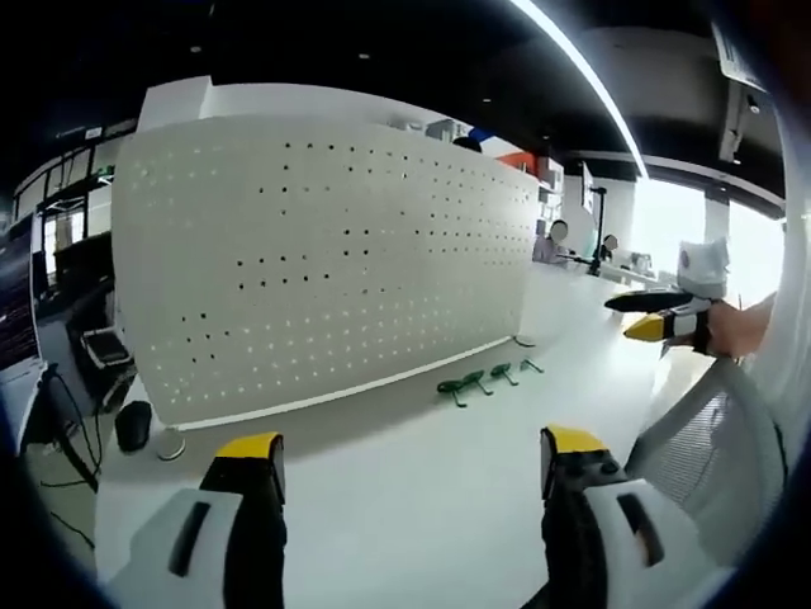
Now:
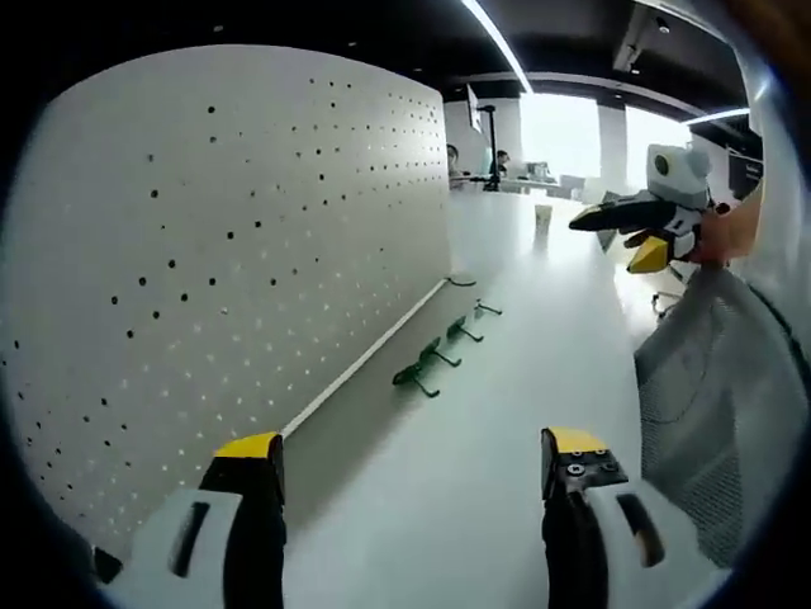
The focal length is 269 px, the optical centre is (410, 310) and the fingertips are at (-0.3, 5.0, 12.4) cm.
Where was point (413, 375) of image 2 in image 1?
[453, 389]
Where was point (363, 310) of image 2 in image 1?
[422, 335]
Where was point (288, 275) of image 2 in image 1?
[376, 291]
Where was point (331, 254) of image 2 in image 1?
[413, 286]
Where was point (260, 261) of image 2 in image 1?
[360, 275]
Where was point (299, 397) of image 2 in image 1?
[353, 376]
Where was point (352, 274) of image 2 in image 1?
[422, 306]
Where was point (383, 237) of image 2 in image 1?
[462, 286]
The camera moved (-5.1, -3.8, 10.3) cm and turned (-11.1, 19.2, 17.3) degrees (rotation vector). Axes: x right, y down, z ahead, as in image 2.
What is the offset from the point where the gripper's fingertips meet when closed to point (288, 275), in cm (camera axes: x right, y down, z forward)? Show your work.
In image 1: (376, 291)
Lens distortion: too large to triangulate
Depth by eye ~ 22.0 cm
Right of the camera ~ -10.8 cm
Down from the camera ~ -3.0 cm
Offset = (right, down, depth) - fingertips = (-10.8, -3.0, 22.0) - (-0.3, 5.0, 12.4) = (-10.5, -8.0, 9.6) cm
Would the fingertips close on that exact spot? no
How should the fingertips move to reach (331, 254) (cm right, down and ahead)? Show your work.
In image 1: (413, 286)
Lens distortion: too large to triangulate
Depth by eye ~ 26.0 cm
Right of the camera ~ -8.0 cm
Down from the camera ~ -5.6 cm
Offset = (right, down, depth) - fingertips = (-8.0, -5.6, 26.0) - (-0.3, 5.0, 12.4) = (-7.7, -10.6, 13.6) cm
Would the fingertips close on that exact spot? no
